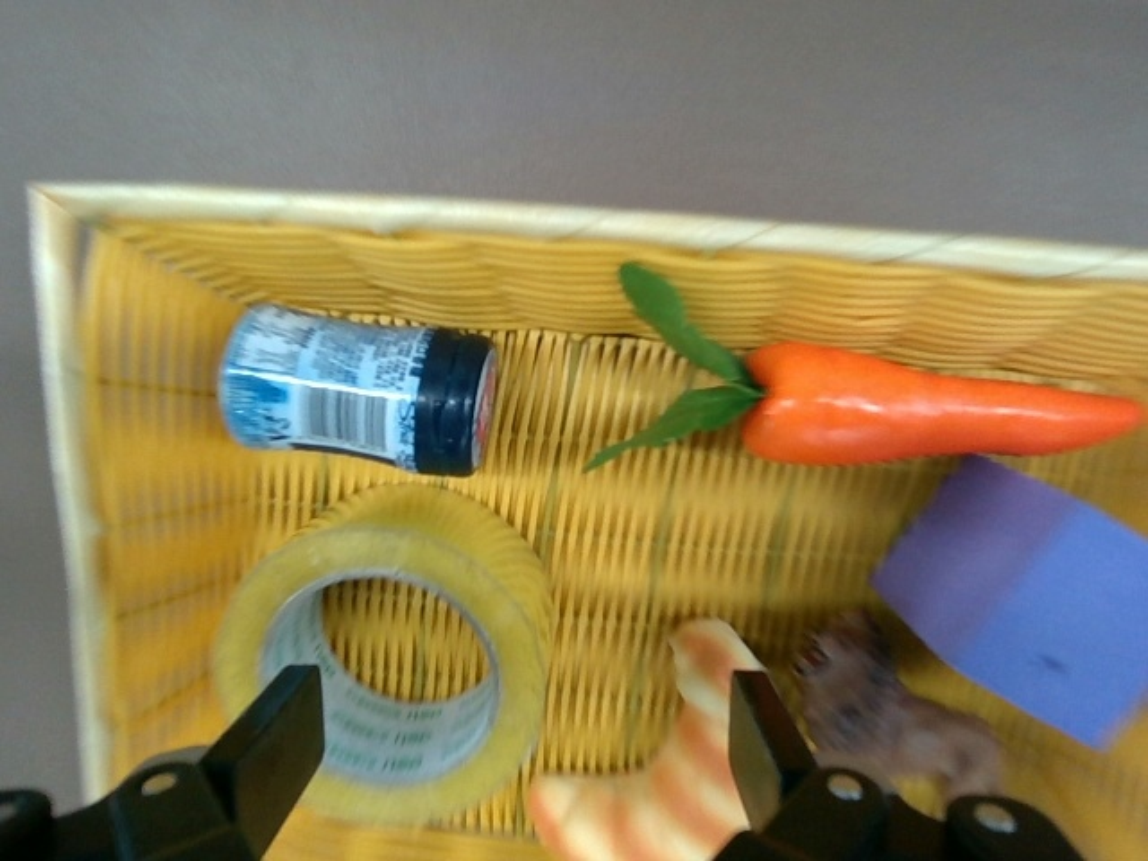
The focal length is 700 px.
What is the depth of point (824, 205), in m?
0.244
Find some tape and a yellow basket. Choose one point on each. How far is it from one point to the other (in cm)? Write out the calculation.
Tape: pixel (404, 763), depth ≈ 25.1 cm
Yellow basket: pixel (687, 530), depth ≈ 26.6 cm
Offset in the image plane ≈ 13.4 cm
Depth offset = 26.6 - 25.1 = 1.5 cm
Distance = √(offset in the image plane² + depth offset²) = √(13.4² + 1.5²) = 13.5 cm
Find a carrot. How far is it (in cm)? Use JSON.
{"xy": [818, 404], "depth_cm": 22.0}
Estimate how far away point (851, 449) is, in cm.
22.7
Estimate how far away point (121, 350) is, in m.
0.214
